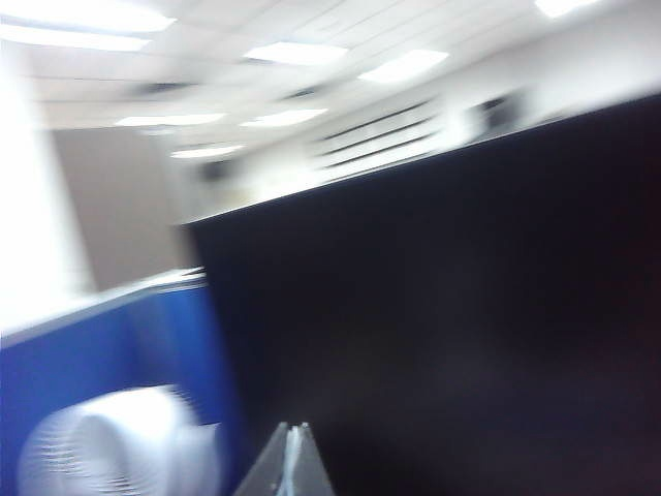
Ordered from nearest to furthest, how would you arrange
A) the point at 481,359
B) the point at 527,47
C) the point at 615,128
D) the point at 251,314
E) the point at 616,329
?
1. the point at 615,128
2. the point at 616,329
3. the point at 481,359
4. the point at 251,314
5. the point at 527,47

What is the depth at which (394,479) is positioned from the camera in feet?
1.610

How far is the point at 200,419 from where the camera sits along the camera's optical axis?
35.68 inches

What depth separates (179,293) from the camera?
34.89 inches

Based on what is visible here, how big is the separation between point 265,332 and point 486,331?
0.833ft

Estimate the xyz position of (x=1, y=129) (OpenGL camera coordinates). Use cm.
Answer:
(-117.7, 41.0, -165.1)

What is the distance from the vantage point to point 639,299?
0.323m

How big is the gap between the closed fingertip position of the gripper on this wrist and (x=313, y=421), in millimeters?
466

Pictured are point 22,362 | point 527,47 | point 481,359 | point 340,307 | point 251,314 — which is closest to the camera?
point 481,359

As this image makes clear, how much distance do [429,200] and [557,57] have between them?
4.343 m

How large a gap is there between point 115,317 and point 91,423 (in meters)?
0.264

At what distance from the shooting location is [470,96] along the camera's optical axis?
4424mm

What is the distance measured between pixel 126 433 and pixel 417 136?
14.556 feet

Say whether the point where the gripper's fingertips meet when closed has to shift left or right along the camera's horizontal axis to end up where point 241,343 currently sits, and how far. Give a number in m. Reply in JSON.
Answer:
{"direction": "left", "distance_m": 0.106}

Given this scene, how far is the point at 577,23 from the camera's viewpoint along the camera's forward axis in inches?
152.89

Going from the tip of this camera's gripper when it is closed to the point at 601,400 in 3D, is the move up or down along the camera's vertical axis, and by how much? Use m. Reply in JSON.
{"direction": "down", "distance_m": 0.079}

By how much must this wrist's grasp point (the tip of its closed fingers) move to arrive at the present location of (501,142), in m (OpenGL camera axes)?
(0.124, 0.110, -0.232)

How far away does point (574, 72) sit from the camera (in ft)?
12.935

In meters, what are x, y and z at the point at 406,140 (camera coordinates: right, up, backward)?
(0.715, 1.087, -4.801)

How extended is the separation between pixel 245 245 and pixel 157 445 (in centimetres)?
38.2

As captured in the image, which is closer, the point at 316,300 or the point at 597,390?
the point at 597,390

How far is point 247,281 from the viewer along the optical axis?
530mm

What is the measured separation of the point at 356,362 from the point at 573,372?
0.648ft

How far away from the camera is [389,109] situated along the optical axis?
15.844 ft

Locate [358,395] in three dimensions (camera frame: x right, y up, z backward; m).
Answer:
(0.023, -0.154, -0.486)

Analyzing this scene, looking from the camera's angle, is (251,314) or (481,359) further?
(251,314)

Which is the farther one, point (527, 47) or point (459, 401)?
point (527, 47)
